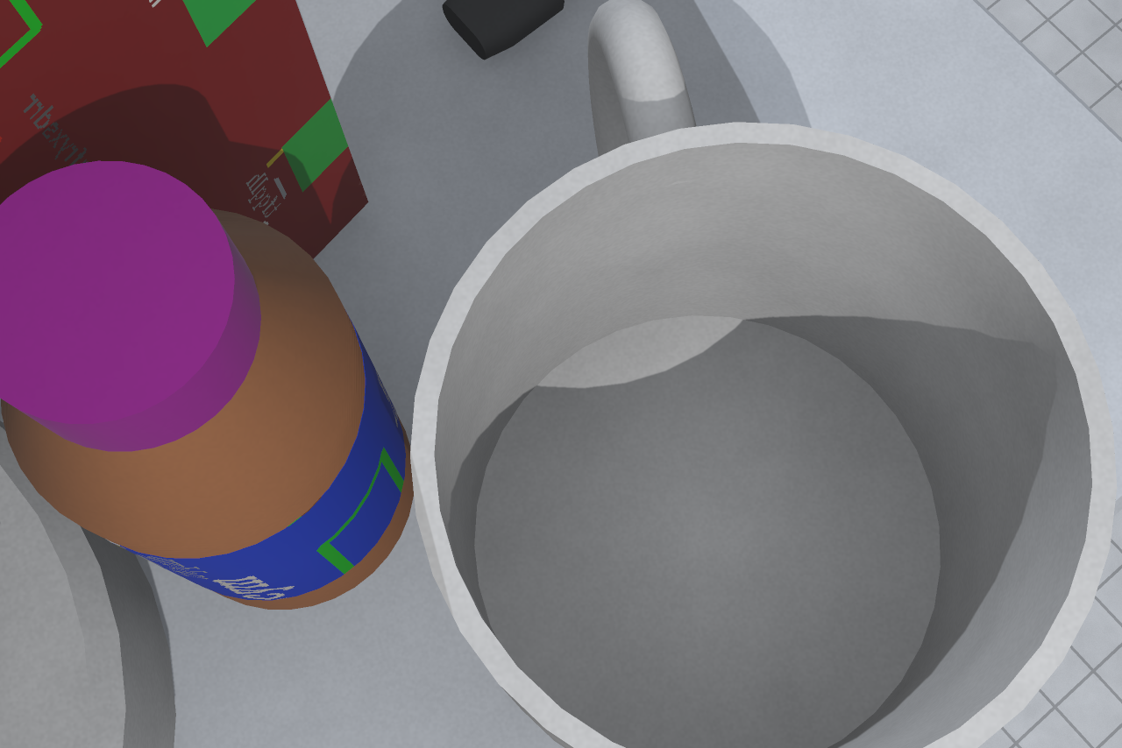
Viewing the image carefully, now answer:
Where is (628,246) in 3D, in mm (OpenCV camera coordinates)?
(10, -20, 209)

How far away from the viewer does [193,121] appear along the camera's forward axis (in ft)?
0.622

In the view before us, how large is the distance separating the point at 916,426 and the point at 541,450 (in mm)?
66

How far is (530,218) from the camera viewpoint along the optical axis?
7.00 inches

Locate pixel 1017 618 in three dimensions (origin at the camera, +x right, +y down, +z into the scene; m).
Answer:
(0.060, 0.032, 0.181)

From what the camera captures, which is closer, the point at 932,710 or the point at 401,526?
the point at 932,710

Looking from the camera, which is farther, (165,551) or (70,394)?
(165,551)

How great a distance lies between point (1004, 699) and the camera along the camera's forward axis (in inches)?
6.32

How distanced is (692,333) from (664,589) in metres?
0.047

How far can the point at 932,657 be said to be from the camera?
0.717ft

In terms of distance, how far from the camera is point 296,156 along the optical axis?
22.2 cm

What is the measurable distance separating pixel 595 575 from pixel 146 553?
0.083 m

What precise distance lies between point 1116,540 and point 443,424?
3.393 feet

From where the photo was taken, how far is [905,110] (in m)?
0.265

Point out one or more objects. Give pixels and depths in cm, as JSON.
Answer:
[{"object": "bottle", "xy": [194, 389], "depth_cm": 14.6}]

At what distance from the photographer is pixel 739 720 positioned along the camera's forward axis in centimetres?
23.0

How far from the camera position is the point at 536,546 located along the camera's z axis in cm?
23.8

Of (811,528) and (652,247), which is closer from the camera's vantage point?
(652,247)
